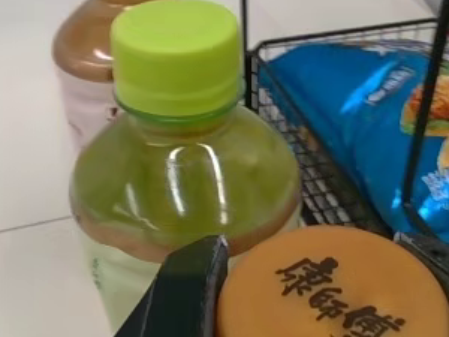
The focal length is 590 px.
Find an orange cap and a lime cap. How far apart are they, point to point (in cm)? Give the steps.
Orange cap: at (336, 324), depth ≈ 7.3 cm
Lime cap: at (175, 47), depth ≈ 12.7 cm
Gap in the image plane ≈ 5.5 cm
Depth gap = 12.7 - 7.3 = 5.4 cm
Distance = √(gap in the image plane² + depth gap²) = √(5.5² + 5.4²) = 7.7 cm
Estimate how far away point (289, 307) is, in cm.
7.5
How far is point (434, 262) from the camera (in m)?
0.083
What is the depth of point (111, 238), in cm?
14.3
